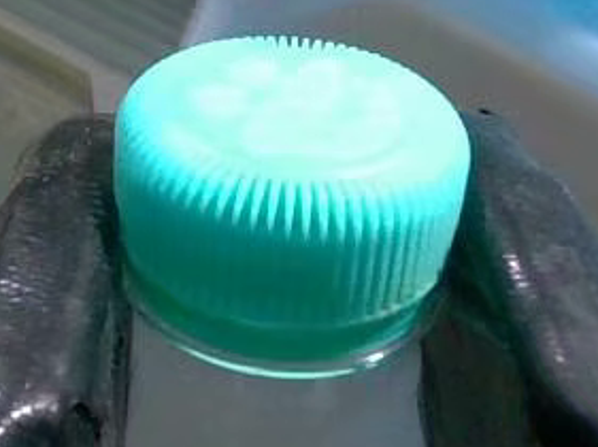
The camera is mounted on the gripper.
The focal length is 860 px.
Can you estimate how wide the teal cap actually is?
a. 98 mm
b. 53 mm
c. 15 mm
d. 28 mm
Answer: d
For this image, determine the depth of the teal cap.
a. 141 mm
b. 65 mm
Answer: b
